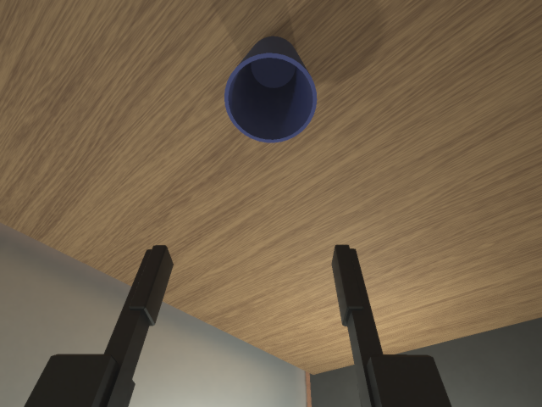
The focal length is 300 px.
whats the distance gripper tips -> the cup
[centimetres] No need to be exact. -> 22cm
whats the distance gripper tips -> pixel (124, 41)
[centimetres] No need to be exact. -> 27cm
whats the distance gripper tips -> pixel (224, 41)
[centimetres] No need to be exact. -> 24cm
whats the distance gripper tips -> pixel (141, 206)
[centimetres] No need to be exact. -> 36cm
